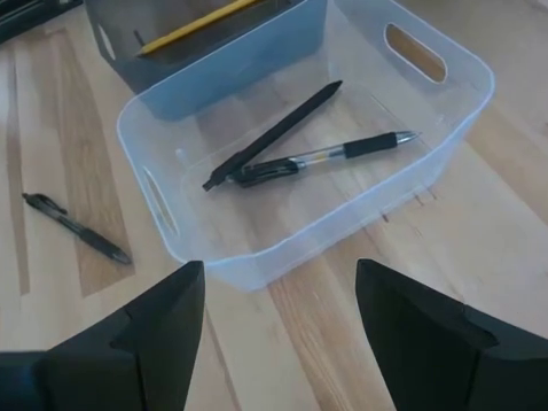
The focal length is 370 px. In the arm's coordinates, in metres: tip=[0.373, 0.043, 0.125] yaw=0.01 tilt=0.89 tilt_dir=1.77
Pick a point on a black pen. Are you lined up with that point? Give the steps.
Black pen: at (247, 154)
Spot straight below the gripper: (312, 346)
Gap right in the image ≈ -0.038 m
Gap up in the image ≈ 0.144 m
Image right, in the arm's axes = (cos(yaw), sin(yaw)) = (cos(0.01), sin(0.01)) = (1.000, 0.010)
Image up, in the arm's axes = (-sin(yaw), cos(yaw)) = (-0.010, 1.000)
Move = gap right × image right + gap up × image up = -0.038 × (1.000, 0.010) + 0.144 × (-0.010, 1.000) = (-0.039, 0.144) m
New position = tip + move = (0.373, 0.043) + (-0.039, 0.144) = (0.334, 0.187) m
Length of the move = √((-0.039)² + 0.144²) = 0.149 m
Lined up (within 0.02 m)? 0.149 ≥ 0.02, so no
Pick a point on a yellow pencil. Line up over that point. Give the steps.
Yellow pencil: at (170, 39)
Spot straight below the gripper: (312, 346)
Gap right in the image ≈ -0.125 m
Gap up in the image ≈ 0.319 m
Image right, in the arm's axes = (cos(yaw), sin(yaw)) = (cos(0.01), sin(0.01)) = (1.000, 0.010)
Image up, in the arm's axes = (-sin(yaw), cos(yaw)) = (-0.010, 1.000)
Move = gap right × image right + gap up × image up = -0.125 × (1.000, 0.010) + 0.319 × (-0.010, 1.000) = (-0.128, 0.318) m
New position = tip + move = (0.373, 0.043) + (-0.128, 0.318) = (0.245, 0.361) m
Length of the move = √((-0.128)² + 0.318²) = 0.343 m
Already lined up (within 0.02 m)? 0.343 ≥ 0.02, so no
